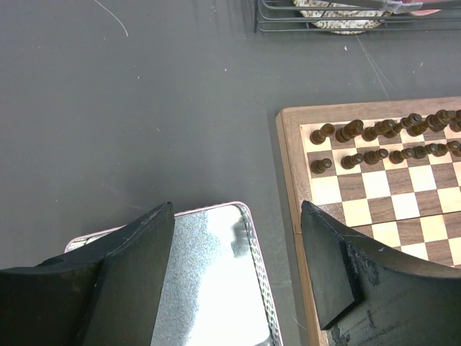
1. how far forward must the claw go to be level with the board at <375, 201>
100mm or so.
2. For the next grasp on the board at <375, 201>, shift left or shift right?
Right for the board at <375, 201>.
